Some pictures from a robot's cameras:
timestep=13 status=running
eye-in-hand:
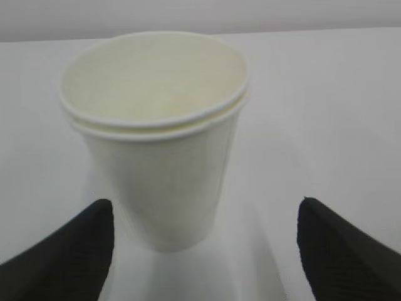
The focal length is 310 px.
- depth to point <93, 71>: 12.9cm
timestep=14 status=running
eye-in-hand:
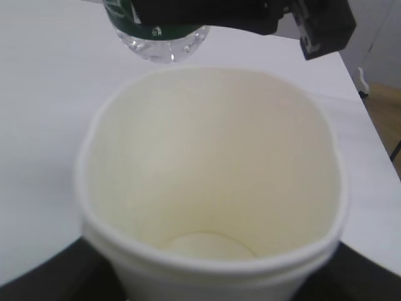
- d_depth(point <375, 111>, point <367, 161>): 104.3cm
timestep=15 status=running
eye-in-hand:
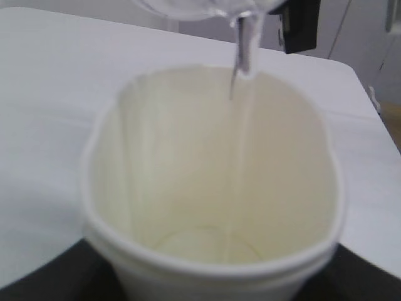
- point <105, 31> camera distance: 46.8cm
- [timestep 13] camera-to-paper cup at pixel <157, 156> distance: 10.7cm
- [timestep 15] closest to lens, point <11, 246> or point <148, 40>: Point <11, 246>
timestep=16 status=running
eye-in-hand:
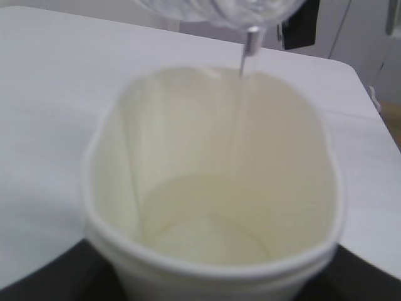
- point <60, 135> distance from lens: 25.5cm
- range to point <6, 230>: 18.0cm
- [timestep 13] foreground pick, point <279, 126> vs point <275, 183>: Point <275, 183>
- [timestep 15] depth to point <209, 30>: 125.0cm
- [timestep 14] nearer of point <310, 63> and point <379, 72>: Point <310, 63>
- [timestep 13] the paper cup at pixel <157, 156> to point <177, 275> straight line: 6.5cm
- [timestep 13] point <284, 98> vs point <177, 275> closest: Point <177, 275>
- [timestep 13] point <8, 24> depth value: 35.2cm
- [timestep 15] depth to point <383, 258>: 19.3cm
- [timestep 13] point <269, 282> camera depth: 13.8cm
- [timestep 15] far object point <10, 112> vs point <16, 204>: Point <10, 112>
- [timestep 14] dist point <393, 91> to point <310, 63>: 124.2cm
